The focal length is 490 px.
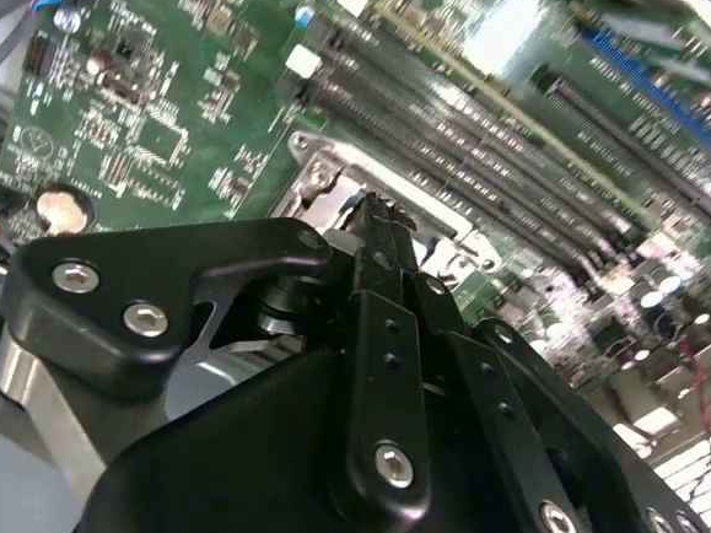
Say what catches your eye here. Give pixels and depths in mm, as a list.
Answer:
- socket (319, 177): 183 mm

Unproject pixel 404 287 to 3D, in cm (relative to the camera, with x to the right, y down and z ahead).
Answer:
(1.2, 0.5, 12.5)

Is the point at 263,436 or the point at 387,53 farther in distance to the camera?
the point at 387,53

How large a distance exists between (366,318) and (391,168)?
106 mm

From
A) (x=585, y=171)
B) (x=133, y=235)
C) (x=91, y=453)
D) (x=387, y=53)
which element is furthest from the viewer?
(x=585, y=171)

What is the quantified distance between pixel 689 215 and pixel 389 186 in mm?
120

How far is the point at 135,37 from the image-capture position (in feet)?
0.528

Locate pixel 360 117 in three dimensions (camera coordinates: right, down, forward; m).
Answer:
(0.002, -0.053, 0.173)

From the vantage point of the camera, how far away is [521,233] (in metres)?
0.200

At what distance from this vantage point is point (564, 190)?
0.188 meters

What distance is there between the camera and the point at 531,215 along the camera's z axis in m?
0.194

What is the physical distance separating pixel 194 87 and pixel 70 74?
0.045 meters

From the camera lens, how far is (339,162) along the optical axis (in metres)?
0.181

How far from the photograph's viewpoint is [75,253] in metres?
0.073

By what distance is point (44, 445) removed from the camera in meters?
0.075

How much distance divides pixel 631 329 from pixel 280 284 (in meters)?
0.192

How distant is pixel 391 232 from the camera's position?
145mm

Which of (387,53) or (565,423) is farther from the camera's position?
(387,53)
